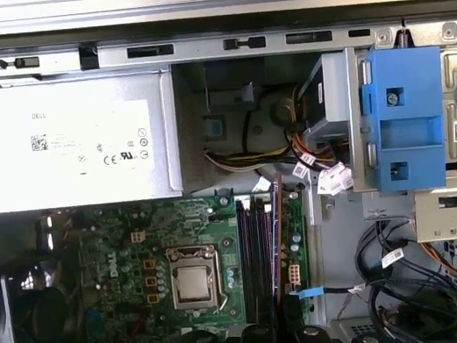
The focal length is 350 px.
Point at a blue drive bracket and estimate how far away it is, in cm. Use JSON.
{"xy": [403, 96], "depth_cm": 20.1}
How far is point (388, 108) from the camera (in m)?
0.199
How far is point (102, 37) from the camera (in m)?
0.194
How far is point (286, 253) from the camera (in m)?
0.358
